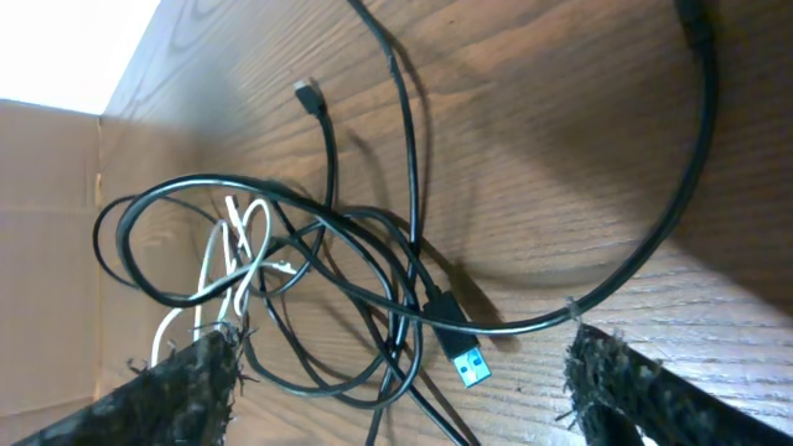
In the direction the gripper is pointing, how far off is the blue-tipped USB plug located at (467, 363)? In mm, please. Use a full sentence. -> The approach depth from the fingertips to the blue-tipped USB plug located at (467, 363) is about 64 millimetres.
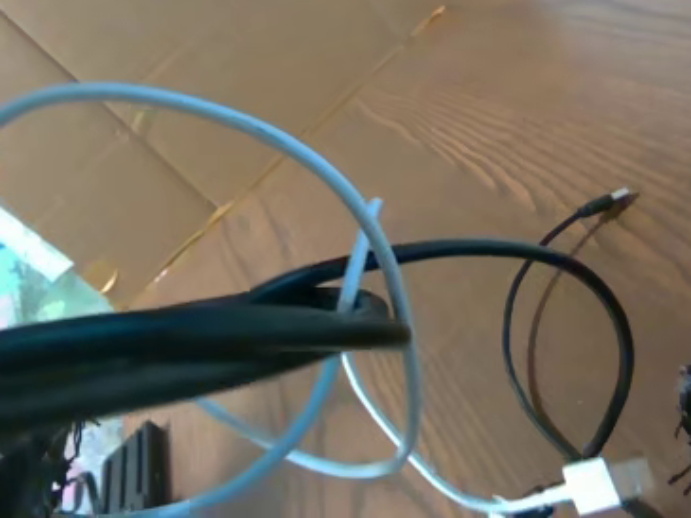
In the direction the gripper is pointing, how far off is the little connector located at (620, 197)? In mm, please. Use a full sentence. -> The approach depth from the fingertips to the little connector located at (620, 197) is about 310 millimetres.
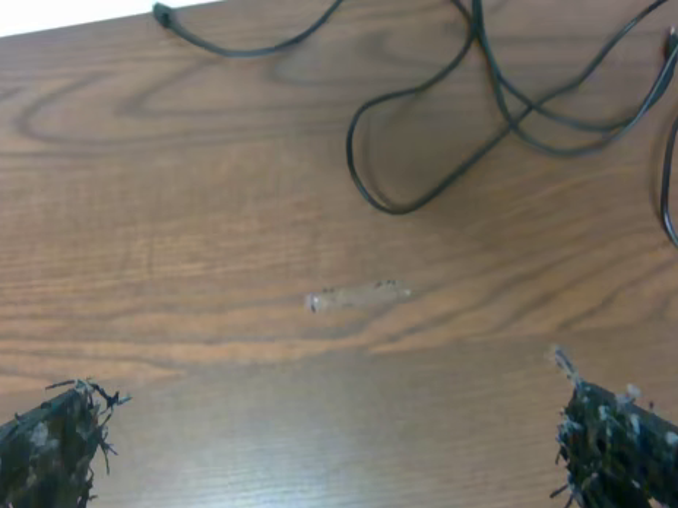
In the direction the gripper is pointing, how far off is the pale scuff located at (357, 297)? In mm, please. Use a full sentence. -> The approach depth from the fingertips to the pale scuff located at (357, 297) is about 257 millimetres.
